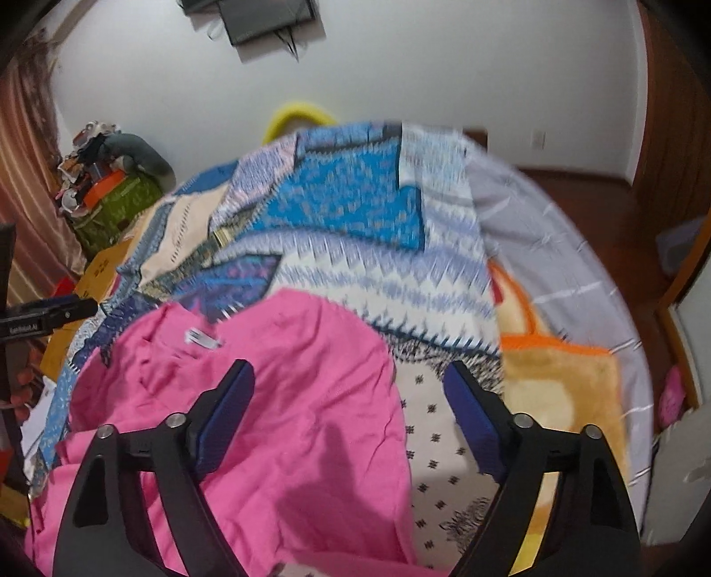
### Point x=348, y=228 from point x=264, y=175, distance?
(A) 15 centimetres (B) 63 centimetres (C) 128 centimetres (D) 31 centimetres
(D) 31 centimetres

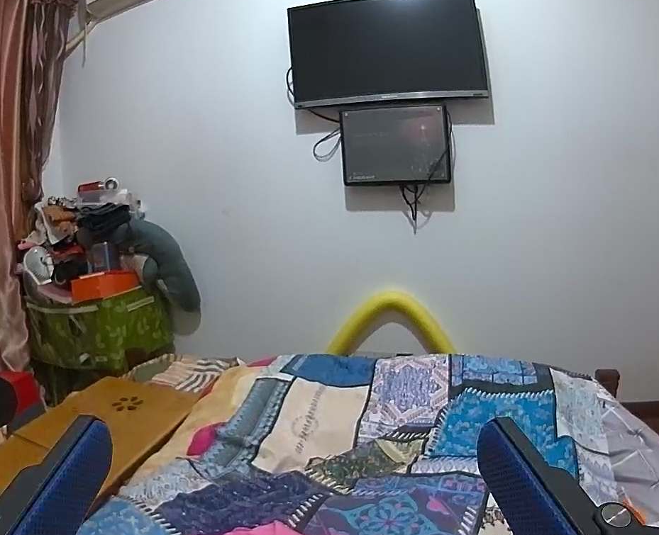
### Point x=342, y=108 from point x=78, y=368, distance?
(A) 512 centimetres (B) 276 centimetres (C) 947 centimetres (D) 149 centimetres
(D) 149 centimetres

